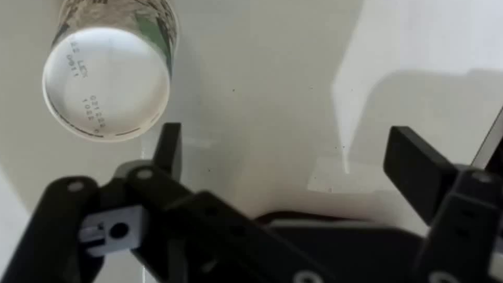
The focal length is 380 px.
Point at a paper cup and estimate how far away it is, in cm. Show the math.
Location: (107, 66)
Edges: (53, 40), (170, 75)
Size in the image = sqrt((170 - 53)^2 + (75 - 40)^2) = 122 px
Physical size ≈ 5.4 cm
Distance = focal length * physical size / size in the image = 380 * 5.4 / 122 = 16.8 cm
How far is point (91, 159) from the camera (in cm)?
32.6
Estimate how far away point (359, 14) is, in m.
0.315
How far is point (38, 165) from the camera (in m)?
0.320
